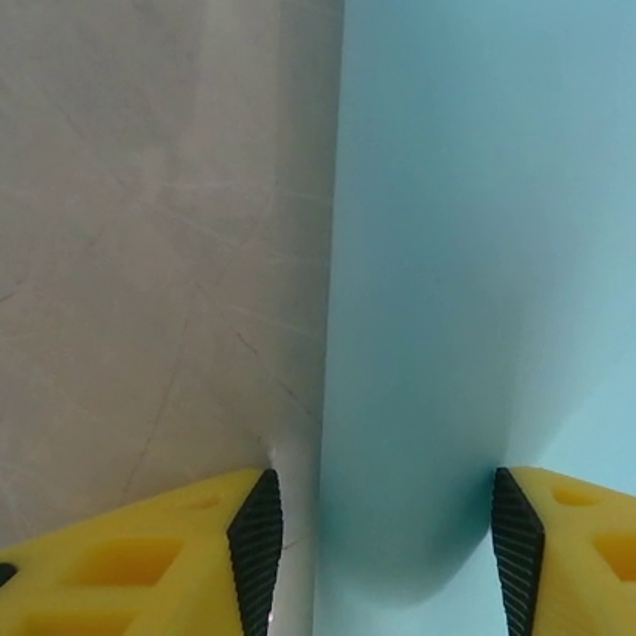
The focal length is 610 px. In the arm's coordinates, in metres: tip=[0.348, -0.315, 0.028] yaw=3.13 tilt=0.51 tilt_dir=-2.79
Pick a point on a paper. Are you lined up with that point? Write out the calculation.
Paper: at (559, 173)
Where the gripper would land: (366, 474)
Gap right in the image ≈ 0.034 m
Gap up in the image ≈ 0.046 m
Image right, in the arm's axes = (cos(yaw), sin(yaw)) = (cos(3.13), sin(3.13)) = (-1.000, 0.012)
Image up, in the arm's axes = (-sin(yaw), cos(yaw)) = (-0.012, -1.000)
Move = gap right · image right + gap up · image up = 0.034 · (-1.000, 0.012) + 0.046 · (-0.012, -1.000) = (-0.035, -0.046) m
Goal = tip + move = (0.348, -0.315) + (-0.035, -0.046) = (0.313, -0.361) m
Length of the move = √((-0.035)² + (-0.046)²) = 0.058 m
Lined up (within 0.02 m)? 0.058 ≥ 0.02, so no
